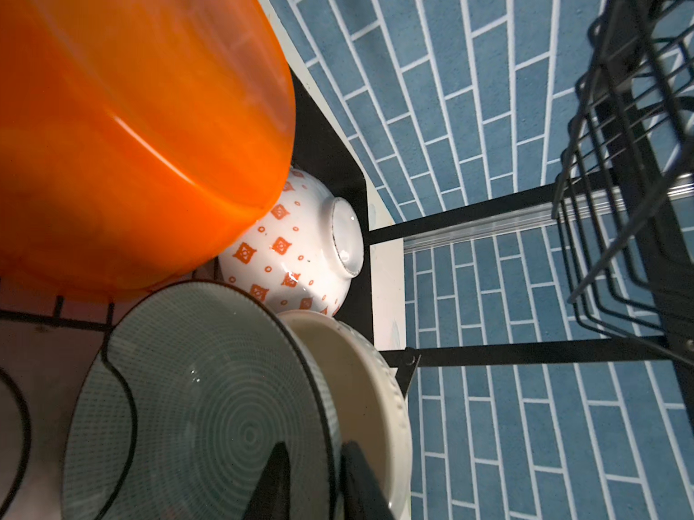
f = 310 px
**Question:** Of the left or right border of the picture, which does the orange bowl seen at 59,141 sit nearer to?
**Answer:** left

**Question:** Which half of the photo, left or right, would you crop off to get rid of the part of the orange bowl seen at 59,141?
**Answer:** left

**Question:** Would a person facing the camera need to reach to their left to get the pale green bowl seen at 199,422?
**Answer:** no

